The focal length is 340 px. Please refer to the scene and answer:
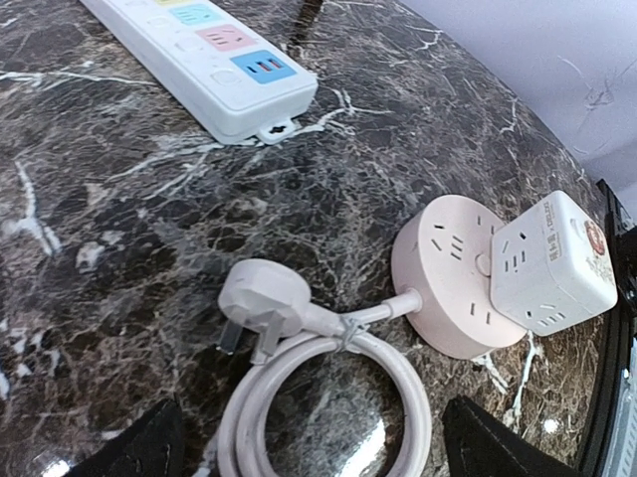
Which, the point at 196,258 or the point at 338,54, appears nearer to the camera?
the point at 196,258

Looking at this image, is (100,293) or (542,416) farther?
(542,416)

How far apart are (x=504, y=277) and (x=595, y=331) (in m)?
0.211

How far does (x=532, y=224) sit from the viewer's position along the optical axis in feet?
0.523

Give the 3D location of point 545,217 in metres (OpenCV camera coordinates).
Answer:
(0.124, -0.012, 0.151)

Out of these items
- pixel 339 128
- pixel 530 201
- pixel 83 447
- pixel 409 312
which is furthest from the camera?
pixel 530 201

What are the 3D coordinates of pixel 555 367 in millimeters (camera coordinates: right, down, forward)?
(193, 100, 208)

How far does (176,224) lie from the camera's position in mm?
164

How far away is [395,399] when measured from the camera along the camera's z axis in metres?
0.158

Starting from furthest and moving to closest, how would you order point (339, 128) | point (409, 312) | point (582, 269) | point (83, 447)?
point (339, 128)
point (409, 312)
point (582, 269)
point (83, 447)

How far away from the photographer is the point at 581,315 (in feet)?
0.460

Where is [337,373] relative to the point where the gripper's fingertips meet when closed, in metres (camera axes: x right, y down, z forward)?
(0.011, 0.010, 0.063)

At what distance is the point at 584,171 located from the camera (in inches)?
17.52

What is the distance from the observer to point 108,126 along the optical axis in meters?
0.176

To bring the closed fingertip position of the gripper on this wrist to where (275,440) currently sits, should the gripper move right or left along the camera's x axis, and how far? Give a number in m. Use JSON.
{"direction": "left", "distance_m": 0.018}

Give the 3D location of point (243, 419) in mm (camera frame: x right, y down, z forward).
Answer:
(-27, 71, 121)

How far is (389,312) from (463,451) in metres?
0.089

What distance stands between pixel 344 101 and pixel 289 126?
0.073 m

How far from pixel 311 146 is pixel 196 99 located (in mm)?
81

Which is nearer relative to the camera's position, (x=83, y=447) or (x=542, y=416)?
(x=83, y=447)

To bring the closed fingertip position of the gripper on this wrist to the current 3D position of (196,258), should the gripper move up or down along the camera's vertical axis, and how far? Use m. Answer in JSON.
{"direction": "up", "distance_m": 0.045}

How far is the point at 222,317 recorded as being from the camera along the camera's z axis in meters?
0.150

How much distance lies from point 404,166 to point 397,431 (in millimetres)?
183

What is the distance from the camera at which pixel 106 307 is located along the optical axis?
132mm

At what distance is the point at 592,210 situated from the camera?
38.0 cm

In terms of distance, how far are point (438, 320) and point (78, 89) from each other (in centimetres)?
26.7

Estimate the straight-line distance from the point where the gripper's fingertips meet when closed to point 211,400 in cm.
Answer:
6.0
